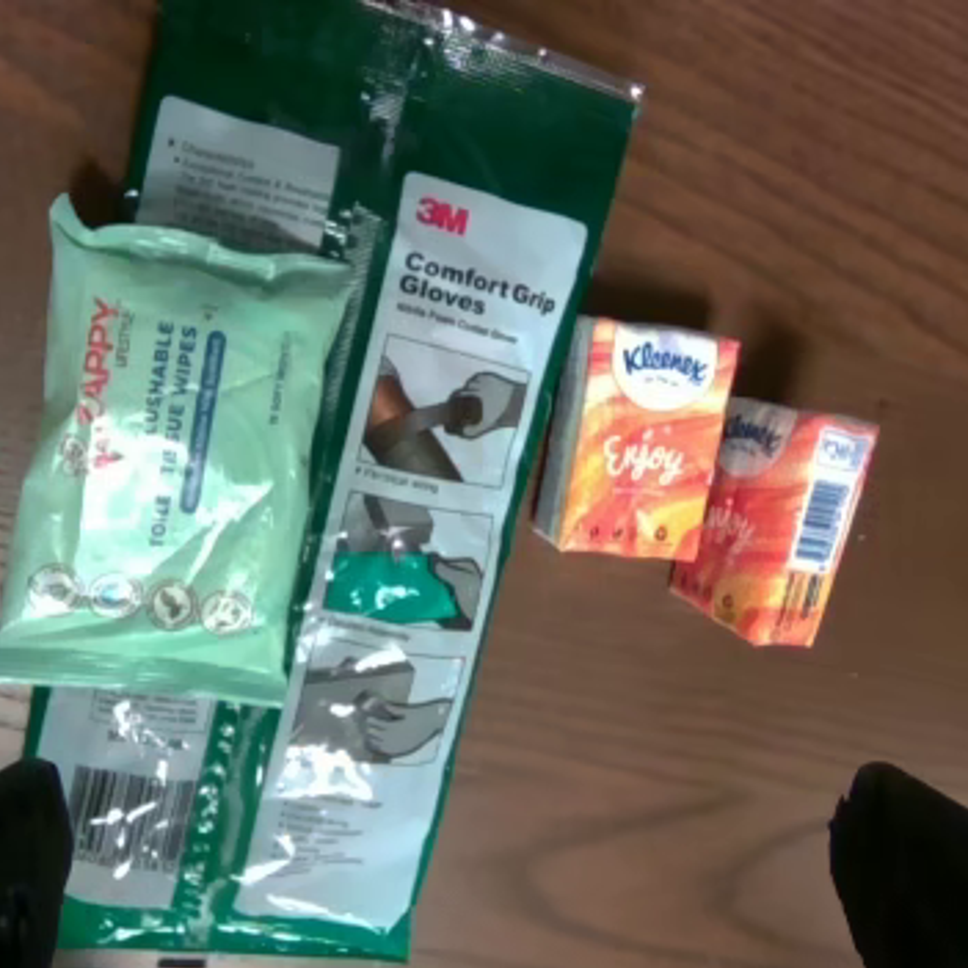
If someone slid the barcode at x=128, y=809 farther out on the gripper's same side, would it move right or left as seen by the camera? left
To nest the barcode onto the green glove pack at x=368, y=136, which horizontal direction must the barcode move as the camera sees it: right or left? right
